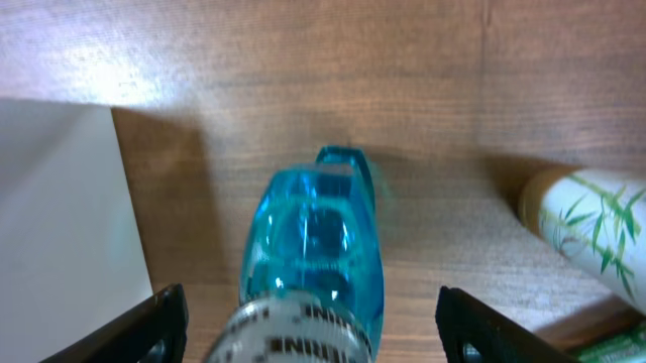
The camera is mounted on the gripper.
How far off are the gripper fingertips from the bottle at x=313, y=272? around 13 mm
